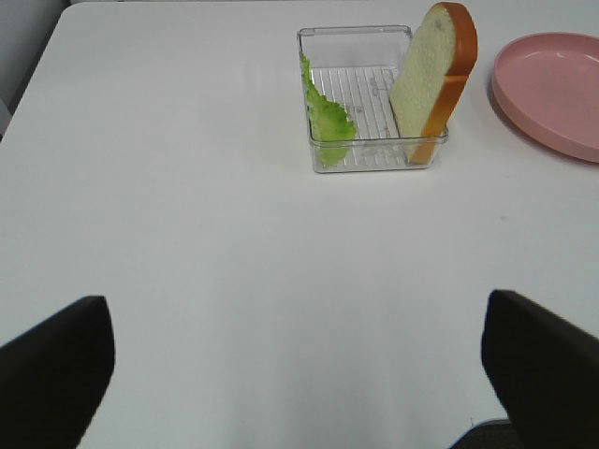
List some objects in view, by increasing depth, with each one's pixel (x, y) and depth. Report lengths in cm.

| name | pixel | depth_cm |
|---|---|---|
| bread slice | [441, 56] | 40.7 |
| green lettuce leaf | [328, 121] | 48.1 |
| pink plate | [547, 84] | 54.7 |
| clear plastic basket | [356, 68] | 57.5 |

